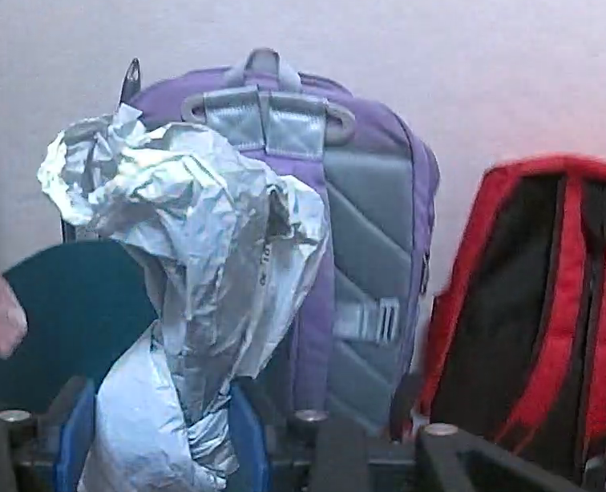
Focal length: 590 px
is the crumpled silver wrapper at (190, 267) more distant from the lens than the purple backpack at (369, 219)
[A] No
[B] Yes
A
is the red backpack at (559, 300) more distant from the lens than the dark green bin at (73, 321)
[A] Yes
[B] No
A
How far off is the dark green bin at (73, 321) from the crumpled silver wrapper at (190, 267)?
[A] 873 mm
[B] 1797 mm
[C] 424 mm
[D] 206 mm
C
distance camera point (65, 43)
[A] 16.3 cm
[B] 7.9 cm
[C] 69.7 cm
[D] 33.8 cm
C
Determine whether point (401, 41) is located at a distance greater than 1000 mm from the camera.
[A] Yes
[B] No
B
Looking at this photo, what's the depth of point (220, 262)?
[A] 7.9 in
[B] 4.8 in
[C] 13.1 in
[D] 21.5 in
B
